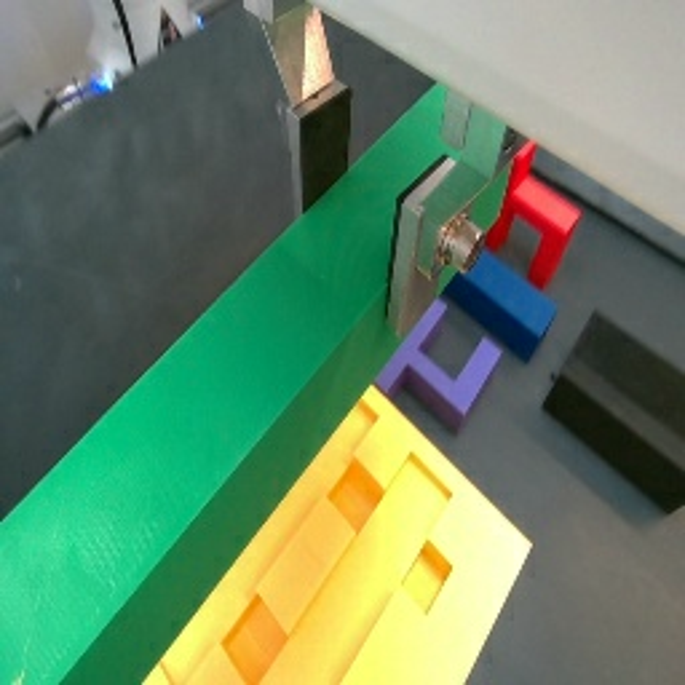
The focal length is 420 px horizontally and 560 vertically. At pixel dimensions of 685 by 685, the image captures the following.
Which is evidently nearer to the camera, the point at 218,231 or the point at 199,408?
the point at 199,408

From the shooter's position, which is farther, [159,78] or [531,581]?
[159,78]

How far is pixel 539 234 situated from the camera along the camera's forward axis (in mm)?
503

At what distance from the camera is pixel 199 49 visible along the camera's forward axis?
0.411m

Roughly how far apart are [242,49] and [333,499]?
35.2cm

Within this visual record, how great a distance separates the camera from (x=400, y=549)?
0.309 meters

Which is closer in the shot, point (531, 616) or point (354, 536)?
point (354, 536)

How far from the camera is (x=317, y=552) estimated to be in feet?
0.988

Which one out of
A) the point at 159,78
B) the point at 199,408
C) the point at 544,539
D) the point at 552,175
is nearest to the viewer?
the point at 199,408

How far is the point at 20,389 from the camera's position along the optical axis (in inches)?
13.55

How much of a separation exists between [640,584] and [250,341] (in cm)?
37.2

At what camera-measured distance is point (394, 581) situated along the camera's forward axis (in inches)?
11.82

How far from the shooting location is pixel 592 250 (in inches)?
19.29

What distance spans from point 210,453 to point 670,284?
54.4 centimetres

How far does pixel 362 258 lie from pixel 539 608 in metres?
0.302

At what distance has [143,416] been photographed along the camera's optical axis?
0.118 metres

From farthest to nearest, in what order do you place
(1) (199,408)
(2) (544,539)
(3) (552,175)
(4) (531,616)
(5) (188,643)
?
(3) (552,175), (2) (544,539), (4) (531,616), (5) (188,643), (1) (199,408)

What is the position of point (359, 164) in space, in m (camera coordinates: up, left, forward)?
(0.052, -0.010, 0.160)

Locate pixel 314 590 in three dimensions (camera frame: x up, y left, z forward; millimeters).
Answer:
(-128, 14, 290)

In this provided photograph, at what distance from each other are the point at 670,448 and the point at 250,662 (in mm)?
385

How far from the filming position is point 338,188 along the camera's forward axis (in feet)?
0.508

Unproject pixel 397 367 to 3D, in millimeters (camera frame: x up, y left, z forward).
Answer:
(-16, -59, 393)

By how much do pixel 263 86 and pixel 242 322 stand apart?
381 mm
